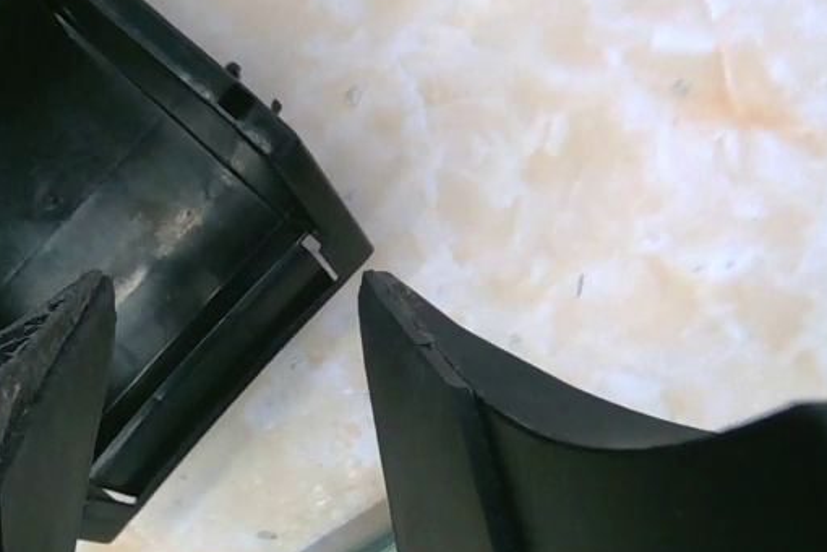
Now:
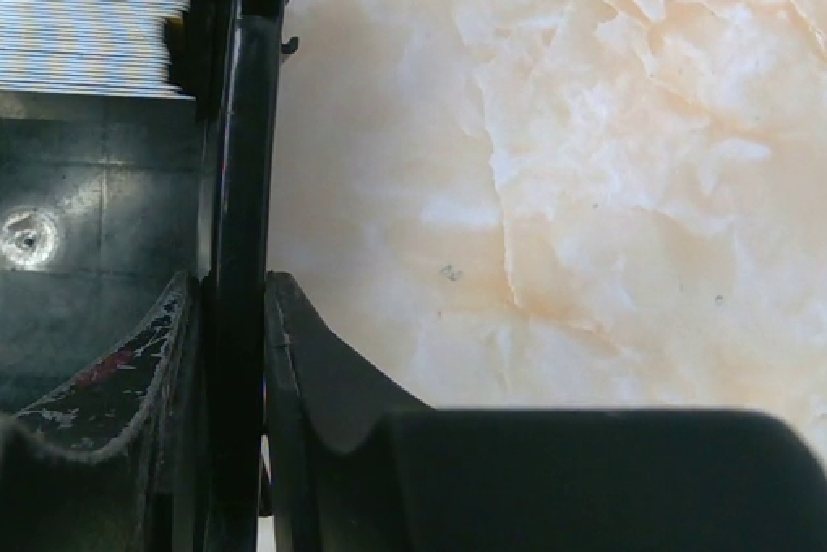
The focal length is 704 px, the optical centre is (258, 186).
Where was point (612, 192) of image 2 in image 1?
[808, 22]
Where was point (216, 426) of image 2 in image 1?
moved
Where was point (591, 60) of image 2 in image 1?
out of view
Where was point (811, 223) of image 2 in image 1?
out of view
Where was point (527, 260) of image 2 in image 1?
[744, 77]
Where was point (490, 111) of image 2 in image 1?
out of view
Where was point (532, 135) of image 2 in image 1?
out of view
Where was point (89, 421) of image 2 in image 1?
on the gripper
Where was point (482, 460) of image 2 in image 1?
on the gripper
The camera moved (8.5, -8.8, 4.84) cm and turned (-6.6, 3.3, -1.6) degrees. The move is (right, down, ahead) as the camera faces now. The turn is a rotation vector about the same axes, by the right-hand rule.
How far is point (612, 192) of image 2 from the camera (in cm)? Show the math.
Same point in image 1: (808, 22)
Lens distortion: too large to triangulate
Estimated depth ≈ 21.5 cm
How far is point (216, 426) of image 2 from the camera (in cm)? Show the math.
Same point in image 1: it moved, so can't triangulate
Estimated depth ≈ 12.4 cm
